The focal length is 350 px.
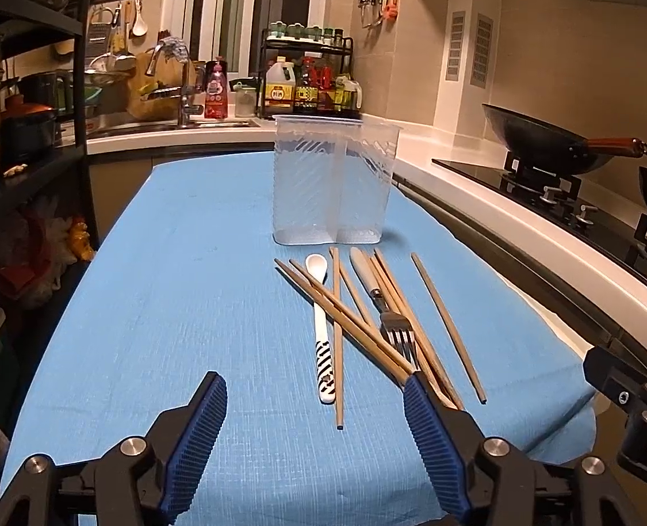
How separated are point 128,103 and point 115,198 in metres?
0.602

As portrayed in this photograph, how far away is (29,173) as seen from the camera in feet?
1.738

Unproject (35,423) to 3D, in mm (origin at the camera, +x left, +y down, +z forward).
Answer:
(192, 103, 159)

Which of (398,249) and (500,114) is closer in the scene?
(398,249)

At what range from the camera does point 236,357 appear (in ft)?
0.822

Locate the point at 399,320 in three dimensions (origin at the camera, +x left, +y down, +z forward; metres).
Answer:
(-0.064, 0.047, 0.289)

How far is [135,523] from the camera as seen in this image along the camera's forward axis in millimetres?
45

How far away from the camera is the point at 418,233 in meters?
0.512

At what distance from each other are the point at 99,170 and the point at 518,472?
1170mm

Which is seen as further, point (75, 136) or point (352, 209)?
point (75, 136)

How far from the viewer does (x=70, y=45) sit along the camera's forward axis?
40.78 inches

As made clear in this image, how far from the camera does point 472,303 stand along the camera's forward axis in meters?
0.350

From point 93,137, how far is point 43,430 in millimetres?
1366

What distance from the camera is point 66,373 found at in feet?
0.672

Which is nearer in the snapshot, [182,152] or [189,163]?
[189,163]

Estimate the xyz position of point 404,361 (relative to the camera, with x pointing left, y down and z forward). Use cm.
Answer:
(-6.0, 7.2, 24.8)

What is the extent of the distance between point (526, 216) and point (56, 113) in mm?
1098

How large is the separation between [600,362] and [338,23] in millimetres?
1774

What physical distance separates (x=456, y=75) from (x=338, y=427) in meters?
1.319

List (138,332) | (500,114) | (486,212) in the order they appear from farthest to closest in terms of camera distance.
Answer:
(500,114)
(486,212)
(138,332)

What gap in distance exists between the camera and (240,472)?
6.58 inches

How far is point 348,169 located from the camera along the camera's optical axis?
0.410 m

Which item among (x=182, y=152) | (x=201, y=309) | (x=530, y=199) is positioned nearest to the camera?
(x=201, y=309)
